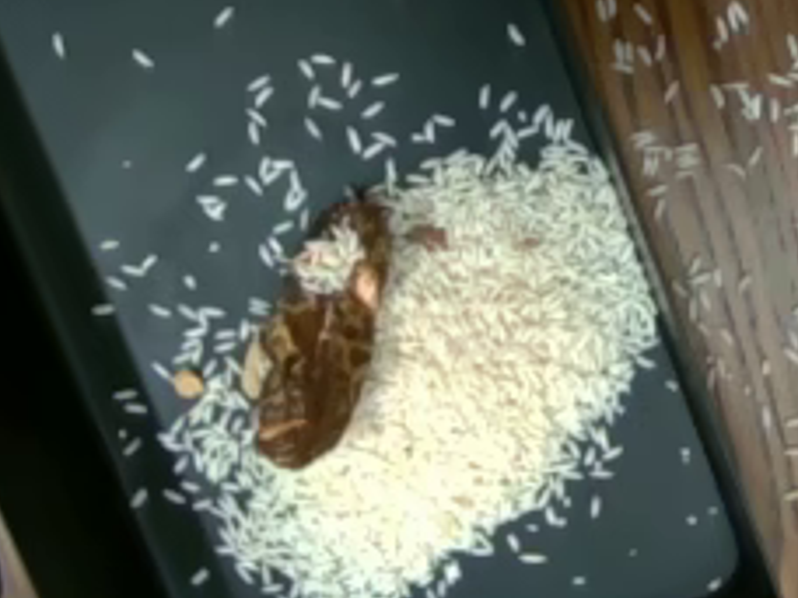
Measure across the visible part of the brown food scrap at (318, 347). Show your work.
True span ≈ 6.9 cm
Edges: (266, 453), (385, 215)
Apparent span = √((385 - 266)² + (453 - 215)²) = 266 px
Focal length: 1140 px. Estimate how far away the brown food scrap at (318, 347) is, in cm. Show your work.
Depth = focal length · true span / apparent span = 1140 · 6.9 / 266 = 29.6 cm
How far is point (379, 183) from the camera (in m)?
0.31
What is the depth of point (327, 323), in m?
0.30
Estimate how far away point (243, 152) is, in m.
0.31
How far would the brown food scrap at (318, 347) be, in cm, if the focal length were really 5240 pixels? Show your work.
Depth = focal length · true span / apparent span = 5240 · 6.9 / 266 = 135.9 cm
